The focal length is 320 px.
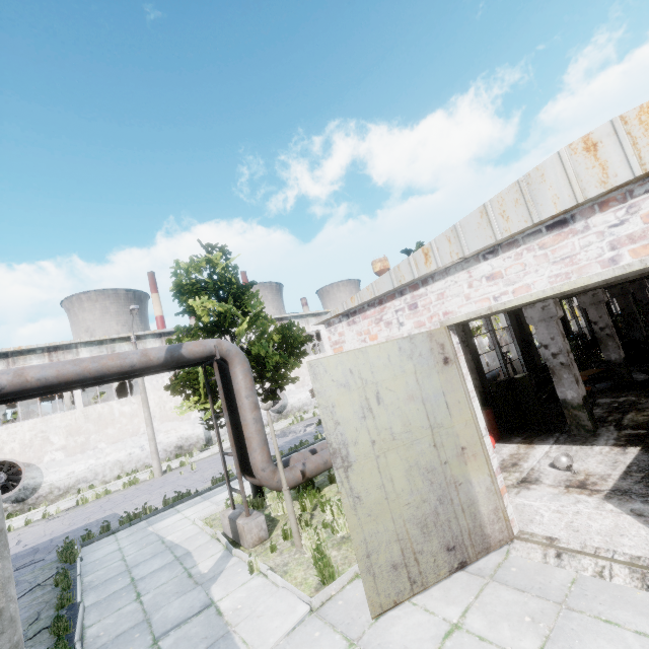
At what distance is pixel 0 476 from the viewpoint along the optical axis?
18.6 metres

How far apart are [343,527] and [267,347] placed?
5776 mm

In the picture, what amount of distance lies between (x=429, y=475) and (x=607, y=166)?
4.97m

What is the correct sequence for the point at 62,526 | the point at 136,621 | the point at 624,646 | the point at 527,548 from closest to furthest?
the point at 624,646 → the point at 527,548 → the point at 136,621 → the point at 62,526

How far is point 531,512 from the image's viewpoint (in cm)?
626

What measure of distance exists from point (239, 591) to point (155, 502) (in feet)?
33.5

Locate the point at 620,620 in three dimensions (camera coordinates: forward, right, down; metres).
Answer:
(3.88, 3.54, 3.54)

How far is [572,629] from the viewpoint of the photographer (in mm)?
3928

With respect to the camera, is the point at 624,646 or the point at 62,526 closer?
the point at 624,646

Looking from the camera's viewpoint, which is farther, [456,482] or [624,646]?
[456,482]

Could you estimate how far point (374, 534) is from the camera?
4949 millimetres

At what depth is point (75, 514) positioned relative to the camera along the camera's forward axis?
16016 millimetres

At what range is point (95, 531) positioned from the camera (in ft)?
41.0

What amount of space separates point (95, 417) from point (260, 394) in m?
18.5

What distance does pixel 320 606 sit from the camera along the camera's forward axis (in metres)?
5.40

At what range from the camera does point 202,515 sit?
10.8 metres

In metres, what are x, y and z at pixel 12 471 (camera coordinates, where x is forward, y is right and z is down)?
(19.58, -18.81, 8.84)

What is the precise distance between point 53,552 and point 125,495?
600cm

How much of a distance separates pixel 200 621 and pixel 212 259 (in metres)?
9.05

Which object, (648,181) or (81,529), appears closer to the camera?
(648,181)

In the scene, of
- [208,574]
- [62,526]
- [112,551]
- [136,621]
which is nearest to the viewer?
[136,621]

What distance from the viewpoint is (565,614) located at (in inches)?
163

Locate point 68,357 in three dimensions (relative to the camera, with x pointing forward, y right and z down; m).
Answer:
(22.36, -17.64, 2.27)
